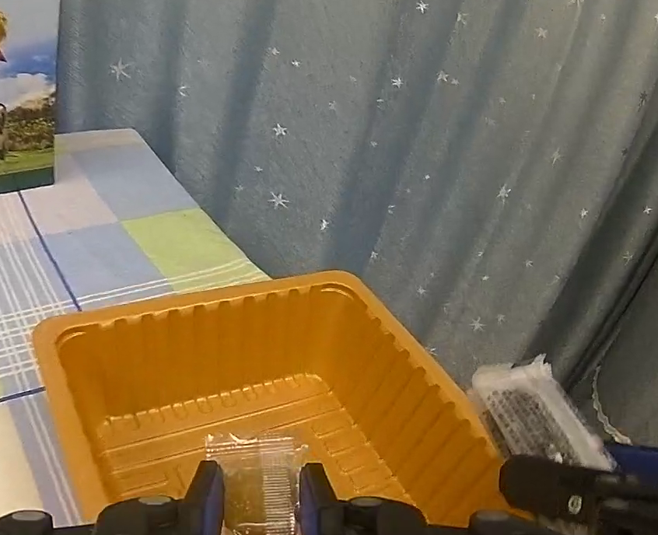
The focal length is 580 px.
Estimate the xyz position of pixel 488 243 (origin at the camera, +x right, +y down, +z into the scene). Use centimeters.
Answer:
(29.4, -4.8, 105.1)

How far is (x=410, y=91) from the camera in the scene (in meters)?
0.883

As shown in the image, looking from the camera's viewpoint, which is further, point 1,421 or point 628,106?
point 628,106

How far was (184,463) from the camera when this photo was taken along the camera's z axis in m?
0.311

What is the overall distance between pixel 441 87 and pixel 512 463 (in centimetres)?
81.0

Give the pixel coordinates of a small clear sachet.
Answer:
[260,479]

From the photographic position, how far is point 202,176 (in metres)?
0.809

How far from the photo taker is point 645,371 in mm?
1020

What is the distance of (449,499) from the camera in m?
0.310

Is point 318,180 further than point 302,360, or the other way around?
point 318,180

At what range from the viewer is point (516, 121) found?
942 mm

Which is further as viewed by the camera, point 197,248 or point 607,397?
point 607,397

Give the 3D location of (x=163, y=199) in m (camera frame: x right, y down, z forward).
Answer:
(-0.161, -0.069, 0.555)

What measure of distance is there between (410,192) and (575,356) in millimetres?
591

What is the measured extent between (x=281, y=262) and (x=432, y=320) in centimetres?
38.2

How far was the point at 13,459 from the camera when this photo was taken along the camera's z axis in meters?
0.280

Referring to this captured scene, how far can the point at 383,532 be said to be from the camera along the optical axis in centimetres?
8.8

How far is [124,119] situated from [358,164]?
1.182 ft
